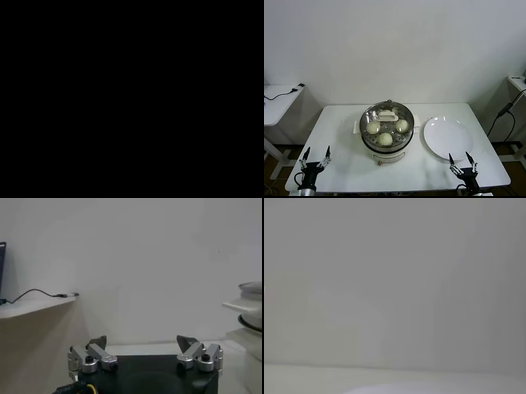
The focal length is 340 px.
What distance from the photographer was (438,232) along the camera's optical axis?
675mm

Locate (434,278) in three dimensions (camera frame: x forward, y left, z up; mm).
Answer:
(686, -80, 33)

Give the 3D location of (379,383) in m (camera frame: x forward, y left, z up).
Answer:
(0.626, 0.030, -0.167)

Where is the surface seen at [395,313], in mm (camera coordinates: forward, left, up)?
(698, -1, -38)

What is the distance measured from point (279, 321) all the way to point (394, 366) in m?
0.26

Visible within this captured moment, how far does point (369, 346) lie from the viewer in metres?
0.71

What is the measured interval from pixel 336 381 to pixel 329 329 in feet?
0.41

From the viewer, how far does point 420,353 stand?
706 millimetres

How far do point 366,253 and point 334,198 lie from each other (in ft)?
0.40

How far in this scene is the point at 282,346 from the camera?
71.5cm

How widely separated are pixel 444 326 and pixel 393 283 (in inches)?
5.46

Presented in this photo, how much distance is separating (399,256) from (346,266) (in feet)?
0.36

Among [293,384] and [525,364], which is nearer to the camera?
[293,384]

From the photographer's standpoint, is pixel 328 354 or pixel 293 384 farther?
pixel 328 354

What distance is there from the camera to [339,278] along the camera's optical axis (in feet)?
2.28

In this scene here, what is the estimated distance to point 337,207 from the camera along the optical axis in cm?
67.7

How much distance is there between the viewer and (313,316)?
705mm

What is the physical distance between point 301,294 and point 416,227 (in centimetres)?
27.3

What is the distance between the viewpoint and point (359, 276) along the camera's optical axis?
2.268 feet

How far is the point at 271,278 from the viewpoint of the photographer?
70.0 cm
